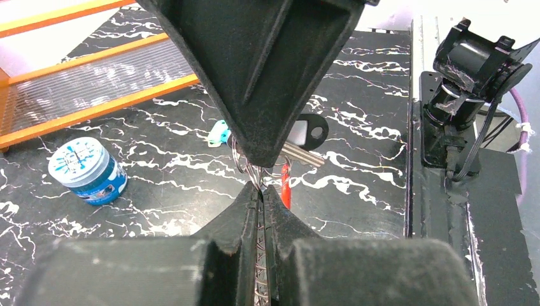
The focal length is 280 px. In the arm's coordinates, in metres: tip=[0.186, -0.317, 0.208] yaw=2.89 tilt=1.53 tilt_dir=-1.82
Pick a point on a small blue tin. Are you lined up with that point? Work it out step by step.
Small blue tin: at (86, 170)
Going straight down, the gripper lands at: (260, 188)
Gap right in the image ≈ -0.215 m
Gap up in the image ≈ 0.105 m
Image right, in the arm's axes = (cos(yaw), sin(yaw)) = (cos(2.89), sin(2.89)) = (-0.969, 0.249)
Image up, in the arm's axes = (-sin(yaw), cos(yaw)) = (-0.249, -0.969)
Move = gap right · image right + gap up · image up = -0.215 · (-0.969, 0.249) + 0.105 · (-0.249, -0.969) = (0.182, -0.155) m
New position = tip + move = (0.186, -0.317) + (0.182, -0.155) = (0.368, -0.472) m
Distance to move = √(0.182² + (-0.155)²) = 0.239 m
Lined up (within 0.02 m)? 0.239 ≥ 0.02, so no
